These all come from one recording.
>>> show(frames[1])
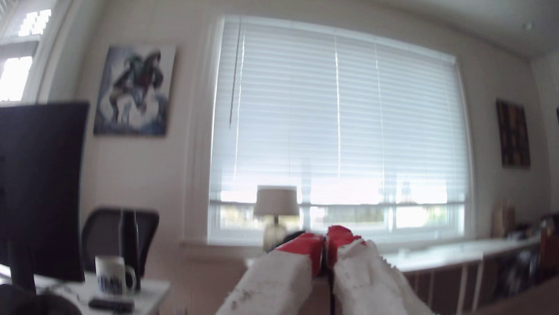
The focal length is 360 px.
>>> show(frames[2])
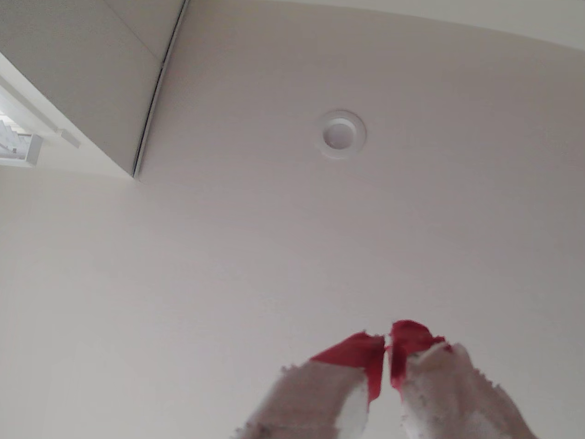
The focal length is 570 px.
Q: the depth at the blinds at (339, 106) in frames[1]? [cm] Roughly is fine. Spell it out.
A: two hundred twenty-eight centimetres
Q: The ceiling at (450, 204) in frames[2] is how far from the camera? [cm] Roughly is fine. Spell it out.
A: one hundred forty-four centimetres
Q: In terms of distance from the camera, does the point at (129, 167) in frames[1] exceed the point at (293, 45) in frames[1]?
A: nope
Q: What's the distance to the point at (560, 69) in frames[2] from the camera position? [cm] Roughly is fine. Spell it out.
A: one hundred fifty-three centimetres
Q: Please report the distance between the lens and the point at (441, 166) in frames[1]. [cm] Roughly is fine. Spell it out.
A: two hundred thirty-nine centimetres
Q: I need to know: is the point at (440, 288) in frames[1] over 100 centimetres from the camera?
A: yep
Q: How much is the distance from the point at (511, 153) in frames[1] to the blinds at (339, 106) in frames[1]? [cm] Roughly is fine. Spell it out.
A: one hundred sixty-three centimetres
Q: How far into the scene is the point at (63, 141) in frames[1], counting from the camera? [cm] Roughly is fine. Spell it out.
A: fifty-nine centimetres
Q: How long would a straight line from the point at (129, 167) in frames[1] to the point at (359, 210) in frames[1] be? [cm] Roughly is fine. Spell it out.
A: one hundred forty-two centimetres
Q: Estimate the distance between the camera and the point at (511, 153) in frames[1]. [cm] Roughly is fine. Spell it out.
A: two hundred fifty-five centimetres
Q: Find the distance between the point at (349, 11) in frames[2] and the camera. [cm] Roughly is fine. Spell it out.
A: one hundred sixty-four centimetres
